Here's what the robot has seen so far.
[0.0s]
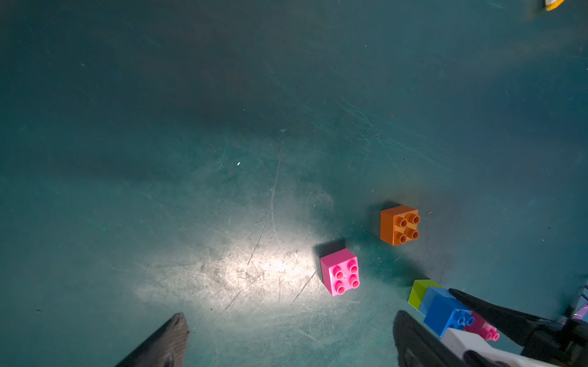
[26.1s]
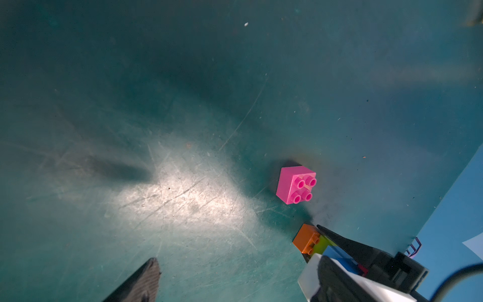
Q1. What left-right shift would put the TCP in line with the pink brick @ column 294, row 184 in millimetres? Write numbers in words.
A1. fifty-five millimetres to the right

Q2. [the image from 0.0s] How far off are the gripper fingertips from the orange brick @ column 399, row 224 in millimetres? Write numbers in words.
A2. one hundred fifty-five millimetres

